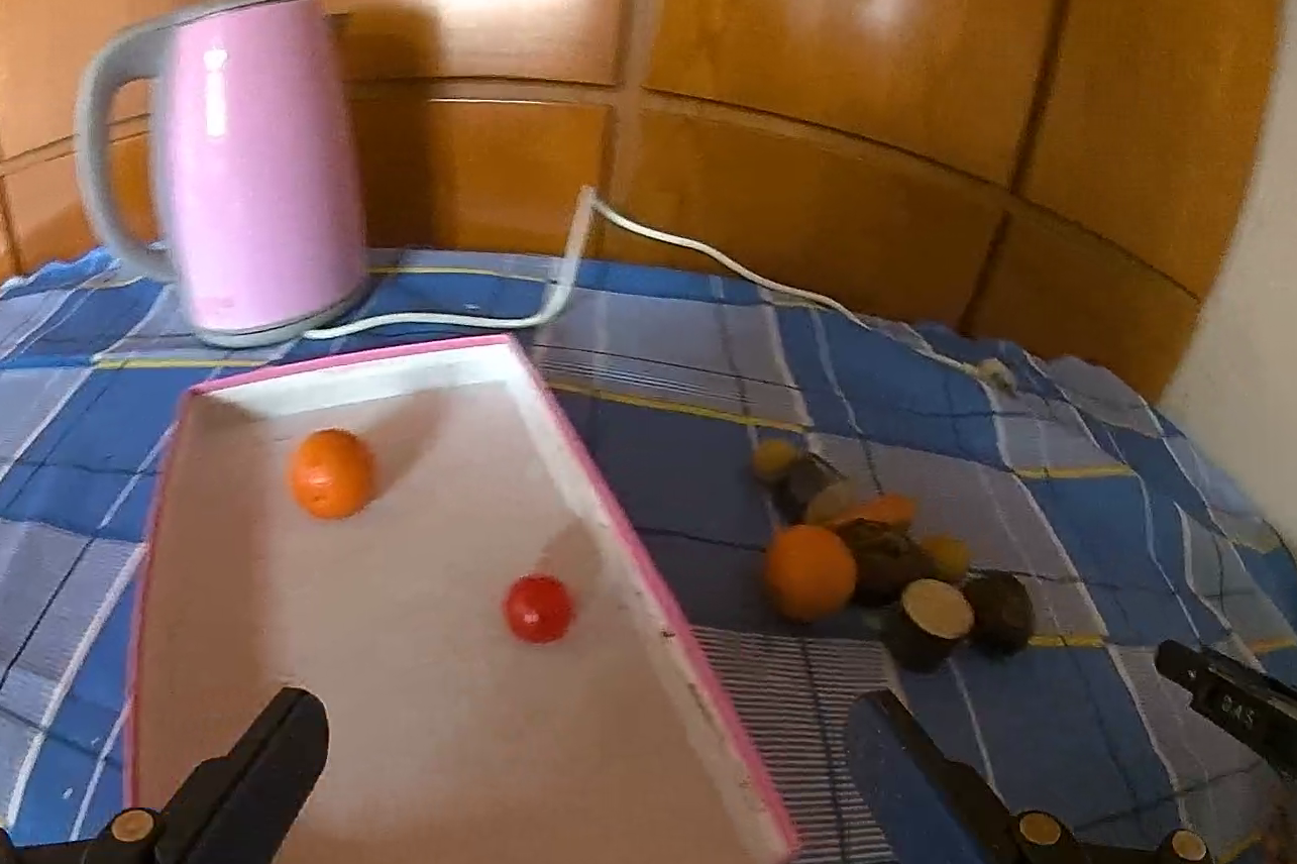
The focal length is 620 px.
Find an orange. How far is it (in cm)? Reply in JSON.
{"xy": [811, 573], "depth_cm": 23.3}
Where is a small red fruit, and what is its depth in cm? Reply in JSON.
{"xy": [536, 601], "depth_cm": 21.3}
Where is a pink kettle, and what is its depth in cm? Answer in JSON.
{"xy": [255, 177], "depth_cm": 29.9}
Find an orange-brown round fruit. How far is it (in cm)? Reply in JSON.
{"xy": [328, 473], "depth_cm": 23.7}
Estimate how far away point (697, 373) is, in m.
0.388
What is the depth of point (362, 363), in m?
0.311
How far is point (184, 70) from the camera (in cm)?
23.8
